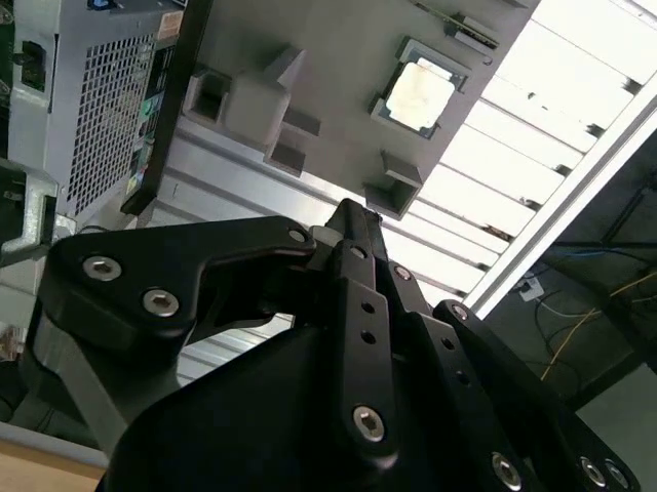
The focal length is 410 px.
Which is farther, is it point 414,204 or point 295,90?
point 414,204

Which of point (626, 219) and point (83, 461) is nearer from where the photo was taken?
point (83, 461)

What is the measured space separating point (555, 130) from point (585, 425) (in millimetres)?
322

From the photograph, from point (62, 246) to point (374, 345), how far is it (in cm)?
6.1

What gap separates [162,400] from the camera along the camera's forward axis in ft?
0.199

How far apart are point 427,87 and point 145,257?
28.4 cm

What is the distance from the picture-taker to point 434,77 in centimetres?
30.6

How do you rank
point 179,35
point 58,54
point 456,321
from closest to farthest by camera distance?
point 456,321 < point 58,54 < point 179,35

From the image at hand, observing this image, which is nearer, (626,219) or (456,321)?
(456,321)

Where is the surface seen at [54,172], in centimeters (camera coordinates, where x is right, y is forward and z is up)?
(-14.1, 20.8, 3.7)

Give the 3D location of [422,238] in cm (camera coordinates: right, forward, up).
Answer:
(9.5, 40.7, 0.6)

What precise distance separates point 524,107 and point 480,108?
0.036 m

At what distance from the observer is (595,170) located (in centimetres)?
36.1

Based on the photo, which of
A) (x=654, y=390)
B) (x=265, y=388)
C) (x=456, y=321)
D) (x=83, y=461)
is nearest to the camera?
(x=265, y=388)

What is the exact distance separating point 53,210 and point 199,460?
0.741 ft

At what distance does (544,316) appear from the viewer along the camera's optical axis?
4.933ft

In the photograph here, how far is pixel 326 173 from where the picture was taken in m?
0.368

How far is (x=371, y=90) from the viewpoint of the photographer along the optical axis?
32.7 cm

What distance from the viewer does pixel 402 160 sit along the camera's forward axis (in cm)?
35.7

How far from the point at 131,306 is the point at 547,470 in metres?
0.087

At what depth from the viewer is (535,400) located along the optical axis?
9.2cm

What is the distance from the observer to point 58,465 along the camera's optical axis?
3.126ft

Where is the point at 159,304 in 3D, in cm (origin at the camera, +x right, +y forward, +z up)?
(-2.9, 7.1, -1.1)
